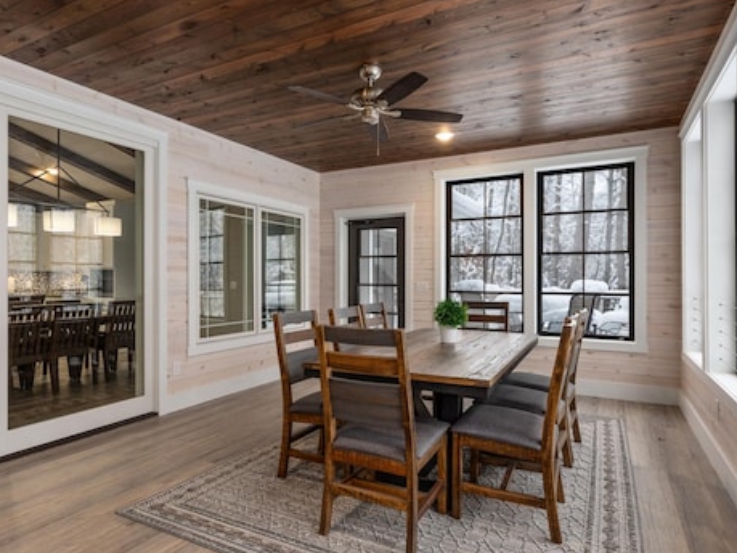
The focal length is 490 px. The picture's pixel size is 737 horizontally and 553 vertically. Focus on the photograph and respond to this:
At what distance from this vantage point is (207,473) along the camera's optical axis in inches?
119

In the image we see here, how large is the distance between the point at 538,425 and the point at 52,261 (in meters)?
3.44

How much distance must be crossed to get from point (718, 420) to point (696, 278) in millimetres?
1591

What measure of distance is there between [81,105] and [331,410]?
3.09m

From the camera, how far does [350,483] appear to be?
2335 mm

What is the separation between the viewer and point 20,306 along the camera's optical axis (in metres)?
3.36

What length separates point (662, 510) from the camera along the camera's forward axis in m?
2.61

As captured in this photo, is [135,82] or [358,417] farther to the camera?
[135,82]

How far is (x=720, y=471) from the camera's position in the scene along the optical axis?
302 centimetres

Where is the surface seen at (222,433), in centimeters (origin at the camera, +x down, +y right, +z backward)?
(122, -114, -382)

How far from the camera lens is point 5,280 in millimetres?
3225

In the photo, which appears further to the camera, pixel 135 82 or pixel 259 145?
pixel 259 145

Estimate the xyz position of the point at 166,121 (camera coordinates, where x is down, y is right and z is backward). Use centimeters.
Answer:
(-139, -183, -441)

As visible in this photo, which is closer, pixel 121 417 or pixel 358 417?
pixel 358 417

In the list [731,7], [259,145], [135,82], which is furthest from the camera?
[259,145]

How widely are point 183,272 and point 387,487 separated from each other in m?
3.15

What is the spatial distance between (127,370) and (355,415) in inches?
110

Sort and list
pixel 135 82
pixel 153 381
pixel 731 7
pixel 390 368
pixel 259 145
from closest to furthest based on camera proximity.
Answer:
pixel 390 368 < pixel 731 7 < pixel 135 82 < pixel 153 381 < pixel 259 145

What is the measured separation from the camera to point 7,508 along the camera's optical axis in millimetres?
2542

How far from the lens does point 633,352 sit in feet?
16.2

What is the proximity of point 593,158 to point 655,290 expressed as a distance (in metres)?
1.43

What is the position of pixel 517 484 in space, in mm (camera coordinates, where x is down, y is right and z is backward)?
(1218, 871, -2916)

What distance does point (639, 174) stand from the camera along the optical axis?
192 inches
